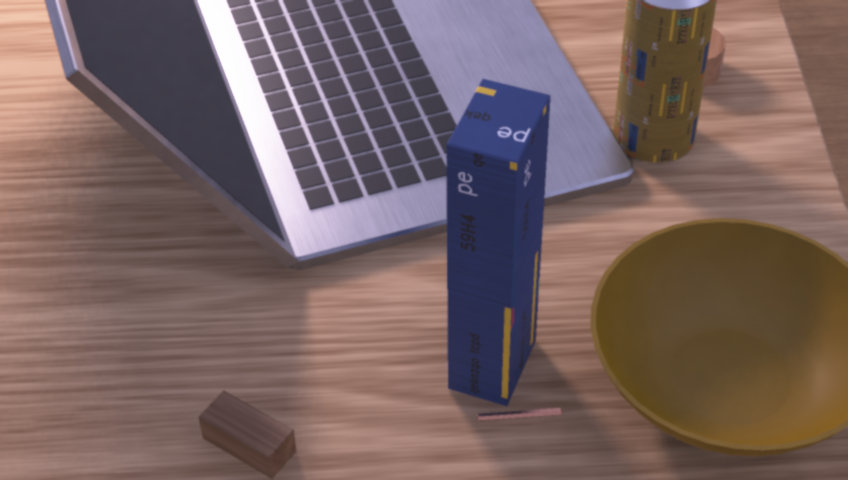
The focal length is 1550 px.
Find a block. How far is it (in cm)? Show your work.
Location: (247, 434)
Endpoints: (205, 409), (289, 458)
Size in pixels = sqrt((289 - 205)^2 + (458 - 409)^2) = 97 px
Actual size: about 5.3 cm
Depth = focal length * actual size / size in pixels = 1550 * 5.3 / 97 = 84.7 cm
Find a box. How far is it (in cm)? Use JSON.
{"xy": [495, 237], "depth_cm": 76.9}
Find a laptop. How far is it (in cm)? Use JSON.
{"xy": [326, 106], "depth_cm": 102.1}
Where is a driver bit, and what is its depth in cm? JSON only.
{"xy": [519, 414], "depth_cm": 86.0}
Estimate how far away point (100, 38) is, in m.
0.839
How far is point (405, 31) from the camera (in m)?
1.070
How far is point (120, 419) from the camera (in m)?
0.866
